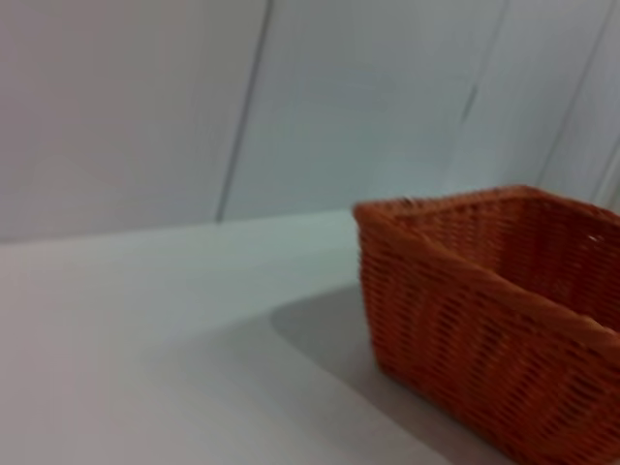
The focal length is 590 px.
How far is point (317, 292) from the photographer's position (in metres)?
0.461

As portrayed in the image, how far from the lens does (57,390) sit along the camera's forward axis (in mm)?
286

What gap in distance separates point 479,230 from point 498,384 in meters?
0.185

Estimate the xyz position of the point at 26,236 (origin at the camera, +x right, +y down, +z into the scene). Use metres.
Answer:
(-0.189, 0.001, 0.407)

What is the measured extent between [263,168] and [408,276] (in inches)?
9.11

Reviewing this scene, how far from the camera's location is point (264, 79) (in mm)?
477

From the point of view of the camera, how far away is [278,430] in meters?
0.303

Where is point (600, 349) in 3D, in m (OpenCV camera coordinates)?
(0.131, 0.051, 0.263)

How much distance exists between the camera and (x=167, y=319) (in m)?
0.368

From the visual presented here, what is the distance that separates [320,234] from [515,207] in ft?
0.592

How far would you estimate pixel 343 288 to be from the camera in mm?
482

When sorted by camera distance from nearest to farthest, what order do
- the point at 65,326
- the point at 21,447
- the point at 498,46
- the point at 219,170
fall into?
the point at 21,447 → the point at 65,326 → the point at 219,170 → the point at 498,46

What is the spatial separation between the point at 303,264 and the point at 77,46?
24.0cm

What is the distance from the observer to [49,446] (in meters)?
0.255

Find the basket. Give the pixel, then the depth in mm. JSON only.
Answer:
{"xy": [494, 310], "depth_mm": 297}

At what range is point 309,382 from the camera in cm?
34.9

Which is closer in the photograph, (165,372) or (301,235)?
(165,372)

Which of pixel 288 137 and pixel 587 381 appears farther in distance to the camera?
pixel 288 137
